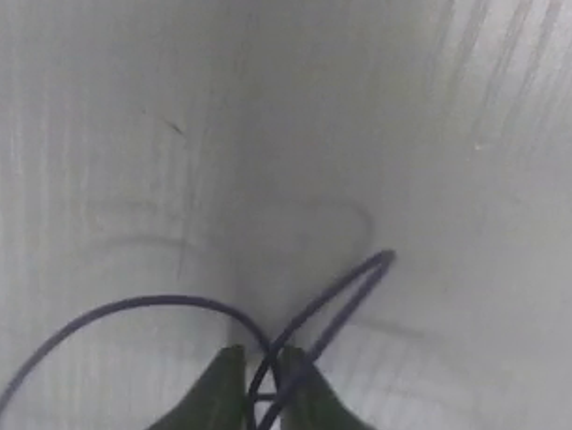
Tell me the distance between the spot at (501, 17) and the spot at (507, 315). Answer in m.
0.056
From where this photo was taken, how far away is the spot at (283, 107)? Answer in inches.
5.1
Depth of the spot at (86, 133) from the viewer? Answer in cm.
13.3
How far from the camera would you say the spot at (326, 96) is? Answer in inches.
5.0
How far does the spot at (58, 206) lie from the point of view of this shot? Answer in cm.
13.9
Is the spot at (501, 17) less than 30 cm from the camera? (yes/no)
yes
